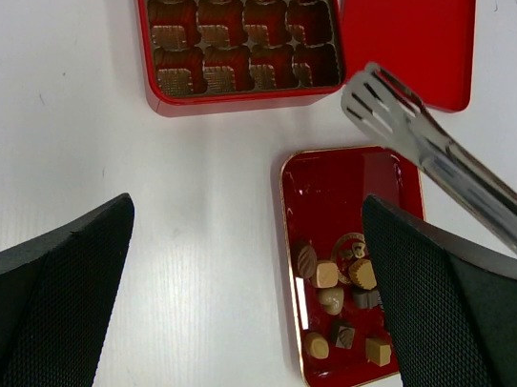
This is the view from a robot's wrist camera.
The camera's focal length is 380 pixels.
Tell me which way the lid should move sideways to be centred in the frame.
[1] left
[2] right
[1]
The red tray at (325,184) won't move. To reach it, does the small tray at (237,17) go up or down in the image?
[1] up
[2] down
[2]
Judging by the picture, is the red tray at (325,184) right of the gripper or left of it?
[1] right
[2] left
[1]
